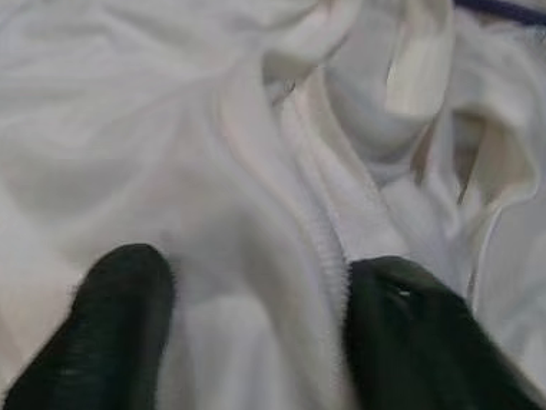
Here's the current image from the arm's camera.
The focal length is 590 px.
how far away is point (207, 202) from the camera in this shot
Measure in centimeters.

10.1 cm

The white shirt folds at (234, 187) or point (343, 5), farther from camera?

Point (343, 5)

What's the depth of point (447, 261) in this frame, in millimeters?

137 mm

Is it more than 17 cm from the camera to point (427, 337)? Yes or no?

No

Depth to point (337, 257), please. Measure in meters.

0.101 m

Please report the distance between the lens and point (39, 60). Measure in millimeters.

168 mm

